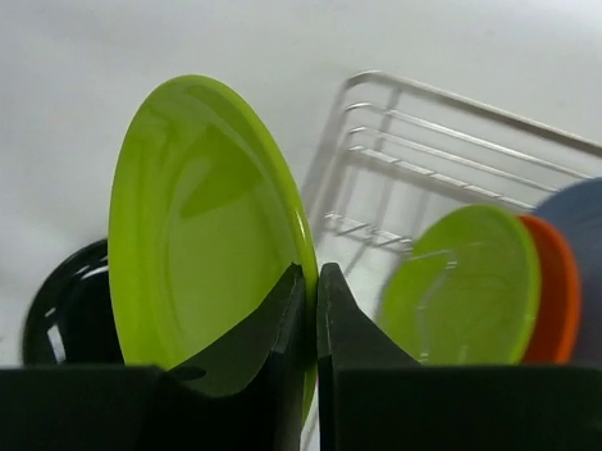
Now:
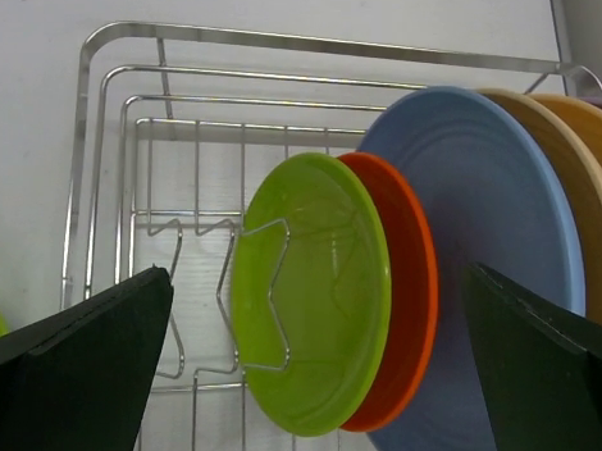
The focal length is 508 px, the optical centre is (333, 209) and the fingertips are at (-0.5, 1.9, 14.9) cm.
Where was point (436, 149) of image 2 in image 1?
out of view
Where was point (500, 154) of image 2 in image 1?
out of view
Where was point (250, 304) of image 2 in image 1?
[400, 312]
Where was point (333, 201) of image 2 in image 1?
[498, 250]
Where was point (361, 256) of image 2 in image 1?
[512, 298]
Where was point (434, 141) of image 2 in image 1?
out of view
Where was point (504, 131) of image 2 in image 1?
out of view
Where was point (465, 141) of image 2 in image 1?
out of view
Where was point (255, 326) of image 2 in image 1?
[399, 330]
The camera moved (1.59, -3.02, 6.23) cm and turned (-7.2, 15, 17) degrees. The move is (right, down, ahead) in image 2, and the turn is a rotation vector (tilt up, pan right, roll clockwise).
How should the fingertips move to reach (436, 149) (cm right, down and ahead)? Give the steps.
Same point in image 1: out of view, so can't triangulate
Estimated depth ≈ 26.9 cm
Right of the camera = (x − centre x) × depth / focal length = (436 − 333) × 26.9 / 508 = 5.5 cm
Down from the camera = (y − centre y) × depth / focal length = (149 − 209) × 26.9 / 508 = -3.2 cm
Offset = (right, down, depth) − fingertips = (5.5, -3.2, 26.9) − (-0.5, 1.9, 14.9) = (6.0, -5.1, 12.0) cm
Between the fingers? no
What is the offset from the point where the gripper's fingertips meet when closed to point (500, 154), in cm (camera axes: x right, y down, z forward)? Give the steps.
Same point in image 1: out of view, so can't triangulate
Estimated depth ≈ 21.8 cm
Right of the camera = (x − centre x) × depth / focal length = (500 − 333) × 21.8 / 508 = 7.2 cm
Down from the camera = (y − centre y) × depth / focal length = (154 − 209) × 21.8 / 508 = -2.4 cm
Offset = (right, down, depth) − fingertips = (7.2, -2.4, 21.8) − (-0.5, 1.9, 14.9) = (7.7, -4.3, 6.9) cm
Between the fingers? no
